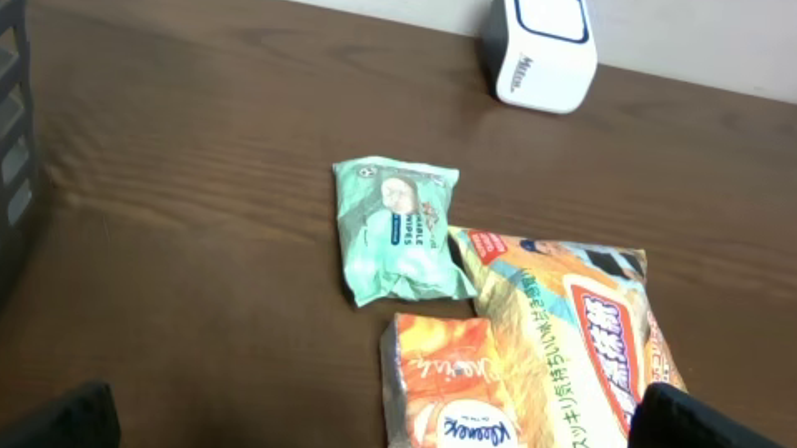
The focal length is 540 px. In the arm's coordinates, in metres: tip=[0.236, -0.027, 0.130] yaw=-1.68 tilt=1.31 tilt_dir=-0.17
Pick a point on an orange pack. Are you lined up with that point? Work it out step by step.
Orange pack: at (451, 397)
Spot straight below the gripper: below the image
Gap right in the image ≈ 0.065 m
Gap up in the image ≈ 0.077 m
Image right, in the arm's axes = (cos(yaw), sin(yaw)) = (cos(-1.68), sin(-1.68)) = (-0.109, -0.994)
Image up, in the arm's axes = (-sin(yaw), cos(yaw)) = (0.994, -0.109)
Move = gap right · image right + gap up · image up = 0.065 · (-0.109, -0.994) + 0.077 · (0.994, -0.109) = (0.069, -0.073) m
Goal = tip + move = (0.236, -0.027) + (0.069, -0.073) = (0.305, -0.100) m
Distance to move = √(0.069² + (-0.073)²) = 0.100 m
Lined up (within 0.02 m)? 0.100 ≥ 0.02, so no
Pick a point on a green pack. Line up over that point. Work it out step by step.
Green pack: at (400, 225)
Spot straight below the gripper: below the image
Gap right in the image ≈ 0.043 m
Gap up in the image ≈ 0.176 m
Image right, in the arm's axes = (cos(yaw), sin(yaw)) = (cos(-1.68), sin(-1.68)) = (-0.109, -0.994)
Image up, in the arm's axes = (-sin(yaw), cos(yaw)) = (0.994, -0.109)
Move = gap right · image right + gap up · image up = 0.043 · (-0.109, -0.994) + 0.176 · (0.994, -0.109) = (0.170, -0.062) m
Goal = tip + move = (0.236, -0.027) + (0.170, -0.062) = (0.406, -0.089) m
Distance to move = √(0.170² + (-0.062)²) = 0.181 m
Lined up before moving (within 0.02 m)? 0.181 ≥ 0.02, so no
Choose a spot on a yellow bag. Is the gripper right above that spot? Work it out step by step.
Yellow bag: at (576, 357)
Spot straight below the gripper: below the image
Gap right in the image ≈ 0.116 m
Gap up in the image ≈ 0.090 m
Image right, in the arm's axes = (cos(yaw), sin(yaw)) = (cos(-1.68), sin(-1.68)) = (-0.109, -0.994)
Image up, in the arm's axes = (-sin(yaw), cos(yaw)) = (0.994, -0.109)
Move = gap right · image right + gap up · image up = 0.116 · (-0.109, -0.994) + 0.090 · (0.994, -0.109) = (0.077, -0.125) m
Goal = tip + move = (0.236, -0.027) + (0.077, -0.125) = (0.313, -0.152) m
Distance to move = √(0.077² + (-0.125)²) = 0.147 m
Lined up (within 0.02 m)? 0.147 ≥ 0.02, so no
